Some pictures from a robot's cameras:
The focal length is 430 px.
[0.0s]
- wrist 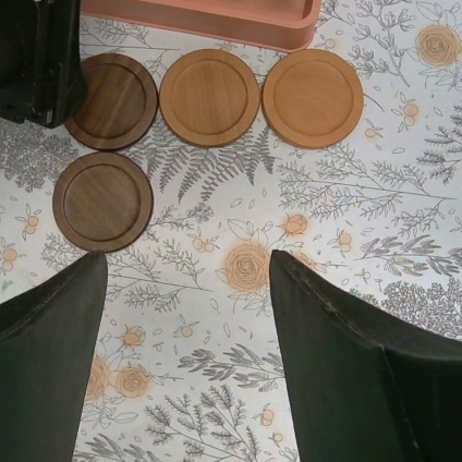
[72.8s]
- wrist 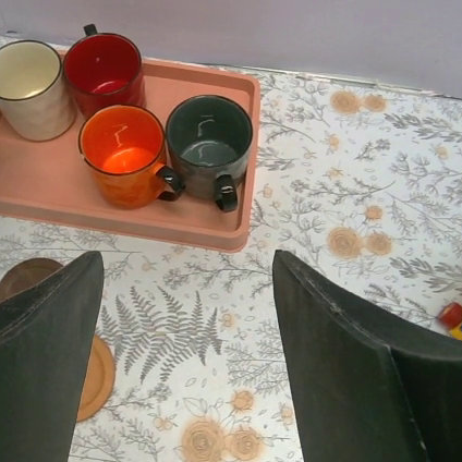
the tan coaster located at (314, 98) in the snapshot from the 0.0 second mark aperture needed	9.0 cm
